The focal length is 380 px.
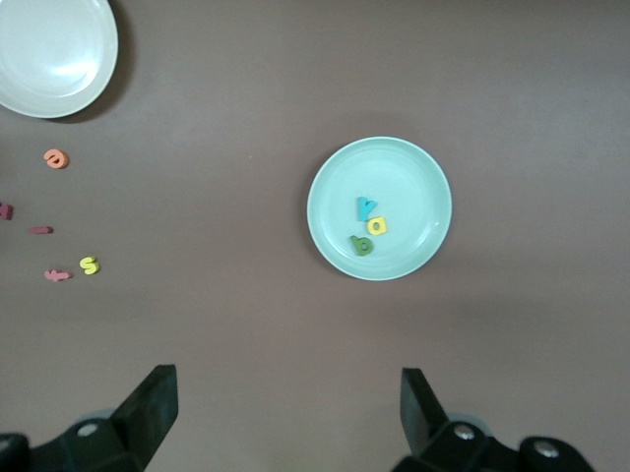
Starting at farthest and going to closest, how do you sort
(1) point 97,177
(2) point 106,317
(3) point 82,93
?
(2) point 106,317
(1) point 97,177
(3) point 82,93

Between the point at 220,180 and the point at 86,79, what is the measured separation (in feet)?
0.709

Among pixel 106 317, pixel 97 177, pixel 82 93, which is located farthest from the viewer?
pixel 106 317

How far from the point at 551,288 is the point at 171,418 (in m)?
0.589

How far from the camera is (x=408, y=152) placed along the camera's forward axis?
0.517m

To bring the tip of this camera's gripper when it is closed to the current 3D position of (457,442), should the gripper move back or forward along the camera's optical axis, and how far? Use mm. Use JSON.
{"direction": "back", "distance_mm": 64}

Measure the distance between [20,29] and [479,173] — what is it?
2.111ft

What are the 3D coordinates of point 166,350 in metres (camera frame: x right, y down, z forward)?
(-0.232, 0.174, 0.584)

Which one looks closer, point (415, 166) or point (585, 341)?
point (415, 166)

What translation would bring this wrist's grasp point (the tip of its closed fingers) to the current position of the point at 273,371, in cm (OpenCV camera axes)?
(-5.8, 14.9, 42.8)

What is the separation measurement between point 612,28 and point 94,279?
80.9 centimetres

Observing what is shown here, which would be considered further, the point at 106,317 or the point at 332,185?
the point at 106,317

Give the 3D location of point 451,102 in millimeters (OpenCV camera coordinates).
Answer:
(184, -186, 521)

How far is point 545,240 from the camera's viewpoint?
0.556m

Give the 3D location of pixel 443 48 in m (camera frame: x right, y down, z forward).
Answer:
(0.169, -0.254, 0.509)

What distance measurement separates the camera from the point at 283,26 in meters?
0.500

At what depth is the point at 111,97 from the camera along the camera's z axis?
1.692 ft

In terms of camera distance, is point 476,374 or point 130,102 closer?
point 130,102

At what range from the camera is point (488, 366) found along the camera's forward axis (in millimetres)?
591

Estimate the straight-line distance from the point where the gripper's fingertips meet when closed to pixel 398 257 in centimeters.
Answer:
40.8

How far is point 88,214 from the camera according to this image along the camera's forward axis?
0.544 m

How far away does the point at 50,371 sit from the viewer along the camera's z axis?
587 mm

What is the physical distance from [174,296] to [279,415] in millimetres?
252

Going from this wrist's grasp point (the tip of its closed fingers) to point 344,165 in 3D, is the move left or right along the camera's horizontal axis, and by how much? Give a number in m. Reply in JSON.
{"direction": "right", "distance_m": 0.047}

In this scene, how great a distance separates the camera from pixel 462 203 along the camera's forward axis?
0.545 metres

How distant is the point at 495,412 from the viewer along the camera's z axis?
23.86 inches

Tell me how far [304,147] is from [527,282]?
1.266 ft
